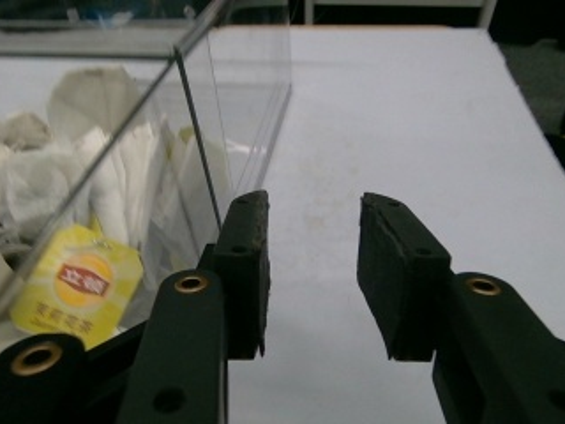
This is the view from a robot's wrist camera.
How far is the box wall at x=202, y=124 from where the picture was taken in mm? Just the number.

141

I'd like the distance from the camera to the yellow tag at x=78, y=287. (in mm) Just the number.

113

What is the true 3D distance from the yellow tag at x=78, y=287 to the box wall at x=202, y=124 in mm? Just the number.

68

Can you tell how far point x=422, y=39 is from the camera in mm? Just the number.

372

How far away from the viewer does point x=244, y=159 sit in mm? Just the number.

250

